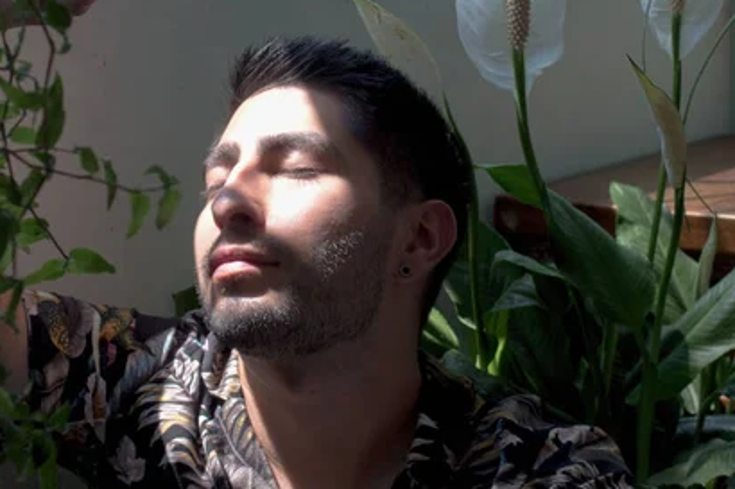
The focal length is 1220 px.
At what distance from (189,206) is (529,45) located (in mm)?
522

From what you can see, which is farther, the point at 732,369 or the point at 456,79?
the point at 456,79

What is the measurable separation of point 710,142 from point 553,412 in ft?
7.02

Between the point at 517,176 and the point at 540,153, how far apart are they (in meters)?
1.07

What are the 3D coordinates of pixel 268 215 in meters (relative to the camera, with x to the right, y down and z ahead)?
(-0.09, -0.02, 1.06)

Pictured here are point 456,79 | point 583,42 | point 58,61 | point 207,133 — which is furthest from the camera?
point 583,42

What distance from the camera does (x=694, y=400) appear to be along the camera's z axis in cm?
163

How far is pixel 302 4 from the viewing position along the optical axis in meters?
1.83

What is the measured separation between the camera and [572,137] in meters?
2.70

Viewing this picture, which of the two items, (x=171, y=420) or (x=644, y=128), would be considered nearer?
(x=171, y=420)

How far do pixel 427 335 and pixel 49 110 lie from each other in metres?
1.18

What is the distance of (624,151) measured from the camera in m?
2.96

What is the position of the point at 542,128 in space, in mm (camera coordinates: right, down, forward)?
(369, -246, 2565)

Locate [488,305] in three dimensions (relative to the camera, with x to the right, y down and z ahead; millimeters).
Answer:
(155, 78, 1559)

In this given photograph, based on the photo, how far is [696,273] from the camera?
5.52ft

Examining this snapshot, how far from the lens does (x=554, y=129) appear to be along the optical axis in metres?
2.62

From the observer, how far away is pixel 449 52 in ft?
7.21

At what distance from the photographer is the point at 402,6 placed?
208 cm

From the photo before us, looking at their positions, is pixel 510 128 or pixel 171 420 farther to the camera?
pixel 510 128

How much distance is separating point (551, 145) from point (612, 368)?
117cm

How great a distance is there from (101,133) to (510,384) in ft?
1.84

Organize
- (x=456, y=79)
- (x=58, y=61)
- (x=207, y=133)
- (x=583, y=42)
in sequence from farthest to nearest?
(x=583, y=42)
(x=456, y=79)
(x=207, y=133)
(x=58, y=61)

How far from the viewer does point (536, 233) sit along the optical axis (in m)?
2.26
